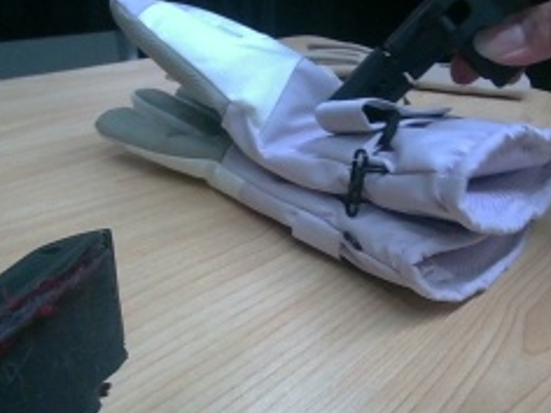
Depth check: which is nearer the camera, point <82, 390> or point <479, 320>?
Point <82, 390>.
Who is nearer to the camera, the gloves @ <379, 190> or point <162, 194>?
The gloves @ <379, 190>.
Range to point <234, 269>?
224 mm.
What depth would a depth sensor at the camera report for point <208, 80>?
263 mm.
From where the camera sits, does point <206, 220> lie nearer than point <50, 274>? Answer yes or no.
No.
